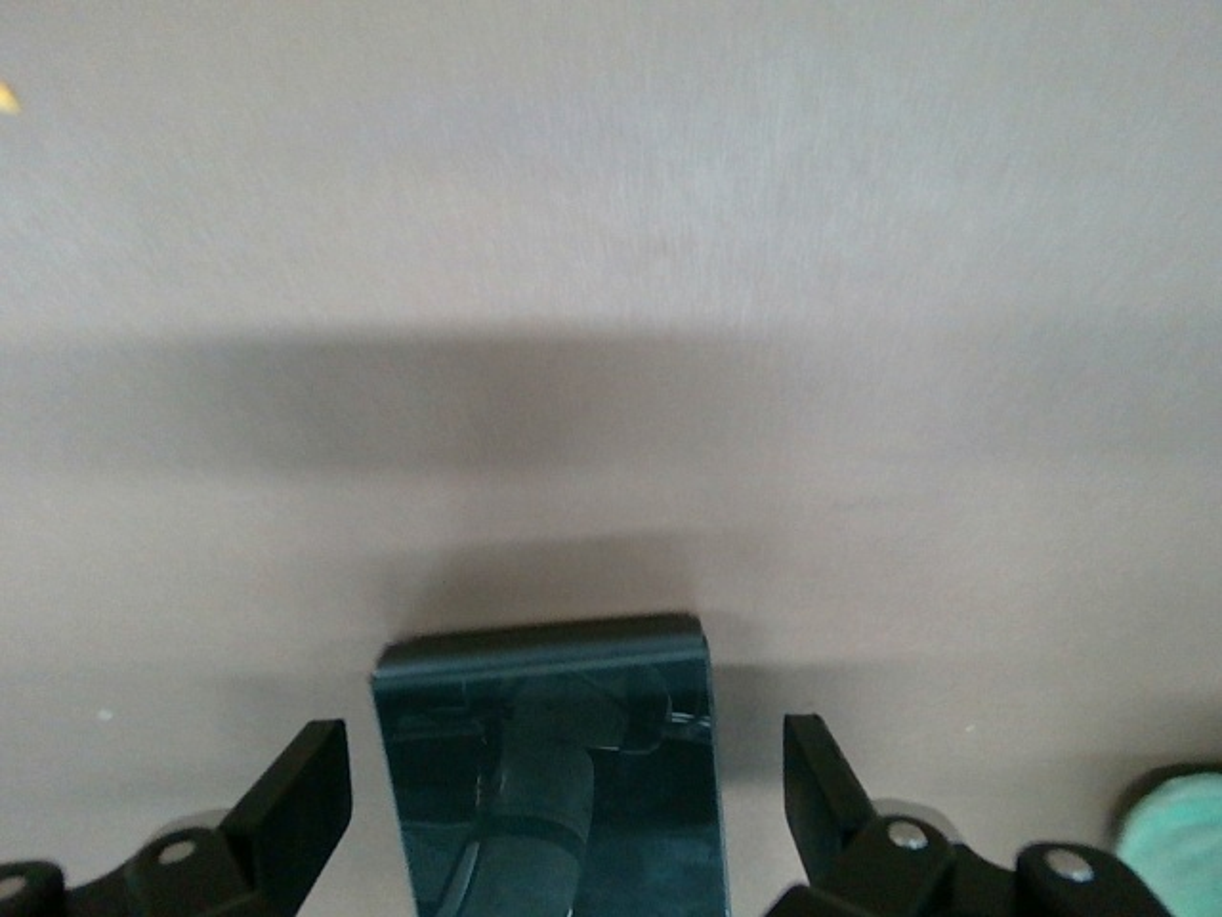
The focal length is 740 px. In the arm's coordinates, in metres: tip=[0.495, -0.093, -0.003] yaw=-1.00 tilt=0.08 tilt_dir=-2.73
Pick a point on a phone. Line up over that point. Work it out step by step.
Phone: pixel (554, 784)
Spot straight below the gripper: (566, 730)
Offset right in the image ≈ -0.002 m
Offset up in the image ≈ -0.003 m
Image right, in the arm's axes = (cos(yaw), sin(yaw)) = (cos(-1.00), sin(-1.00)) = (0.540, -0.841)
Image up, in the arm's axes = (-sin(yaw), cos(yaw)) = (0.841, 0.540)
Move = offset right × image right + offset up × image up = -0.002 × (0.540, -0.841) + (-0.003) × (0.841, 0.540) = (-0.004, 0.000) m
New position = tip + move = (0.495, -0.093) + (-0.004, 0.000) = (0.491, -0.093) m
Length of the move = √((-0.004)² + 0.000²) = 0.004 m
Lined up already (within 0.02 m)? 0.004 < 0.02, so yes
